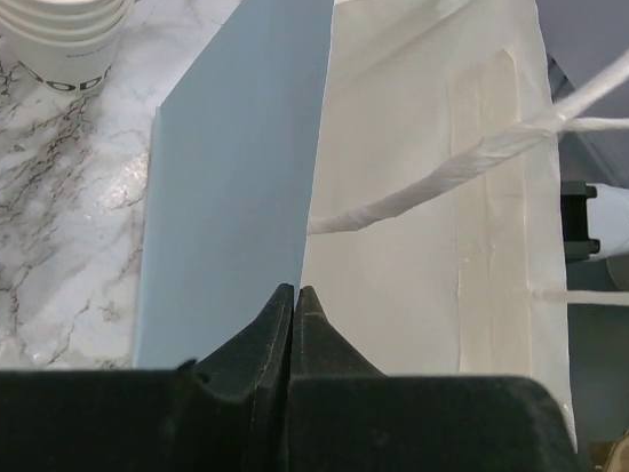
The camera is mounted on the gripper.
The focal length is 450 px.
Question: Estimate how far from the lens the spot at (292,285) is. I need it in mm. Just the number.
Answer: 140

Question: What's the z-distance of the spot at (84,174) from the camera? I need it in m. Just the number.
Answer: 0.352

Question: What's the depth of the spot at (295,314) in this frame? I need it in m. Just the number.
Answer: 0.116

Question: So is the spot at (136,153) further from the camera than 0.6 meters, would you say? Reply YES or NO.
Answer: NO.

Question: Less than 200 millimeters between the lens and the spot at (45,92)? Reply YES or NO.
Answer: NO.

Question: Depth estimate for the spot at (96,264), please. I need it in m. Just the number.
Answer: 0.349

